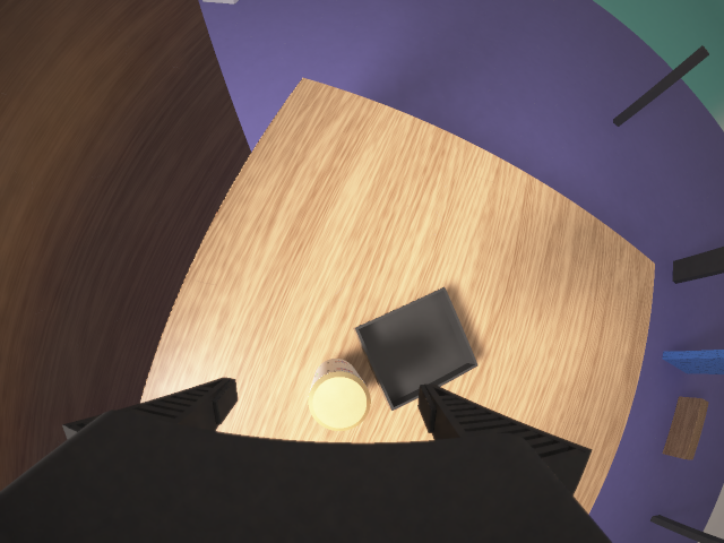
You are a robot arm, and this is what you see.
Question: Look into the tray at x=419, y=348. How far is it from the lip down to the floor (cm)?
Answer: 2.5 centimetres

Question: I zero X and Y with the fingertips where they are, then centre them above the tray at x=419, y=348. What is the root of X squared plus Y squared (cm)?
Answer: 11.0 centimetres

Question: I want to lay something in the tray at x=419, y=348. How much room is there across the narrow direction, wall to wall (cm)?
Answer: 10.4 centimetres

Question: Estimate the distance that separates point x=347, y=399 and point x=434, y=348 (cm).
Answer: 18.1 centimetres

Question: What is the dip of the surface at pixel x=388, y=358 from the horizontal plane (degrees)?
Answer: 0°

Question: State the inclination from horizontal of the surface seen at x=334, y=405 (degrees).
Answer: 0°

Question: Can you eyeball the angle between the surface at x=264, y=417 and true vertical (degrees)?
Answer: 90°

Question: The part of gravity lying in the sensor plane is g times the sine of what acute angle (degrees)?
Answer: 12°

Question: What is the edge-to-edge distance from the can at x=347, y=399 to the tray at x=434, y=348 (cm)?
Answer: 1.9 centimetres

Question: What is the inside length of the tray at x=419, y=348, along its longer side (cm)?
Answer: 11.6 centimetres

